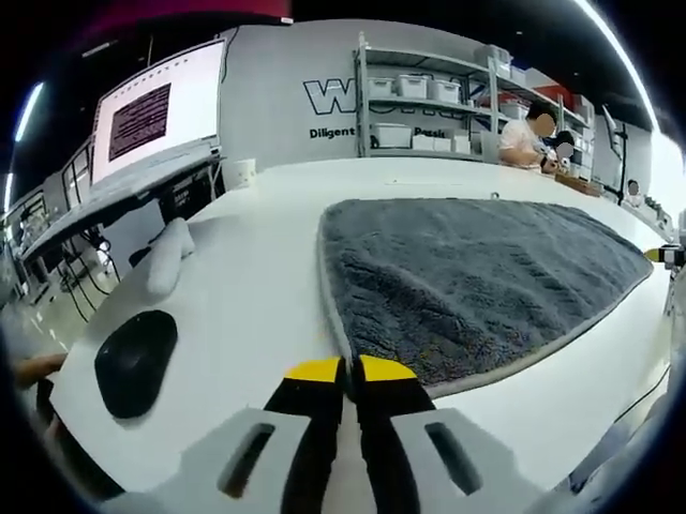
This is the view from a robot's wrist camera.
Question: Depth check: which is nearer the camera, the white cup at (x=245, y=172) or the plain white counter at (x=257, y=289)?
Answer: The plain white counter.

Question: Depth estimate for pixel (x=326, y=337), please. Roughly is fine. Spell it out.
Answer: Fourteen centimetres.

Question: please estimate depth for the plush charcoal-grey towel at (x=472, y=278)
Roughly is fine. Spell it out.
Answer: Seventeen centimetres.

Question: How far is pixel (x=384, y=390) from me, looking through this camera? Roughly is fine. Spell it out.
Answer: Eight centimetres.

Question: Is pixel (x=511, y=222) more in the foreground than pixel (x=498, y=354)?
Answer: Nope.

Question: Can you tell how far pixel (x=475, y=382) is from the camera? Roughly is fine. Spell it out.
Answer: Ten centimetres.

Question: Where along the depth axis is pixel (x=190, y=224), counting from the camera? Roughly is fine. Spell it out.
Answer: Thirty-seven centimetres.

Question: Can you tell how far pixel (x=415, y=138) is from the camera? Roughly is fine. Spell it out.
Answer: Two hundred fifteen centimetres.

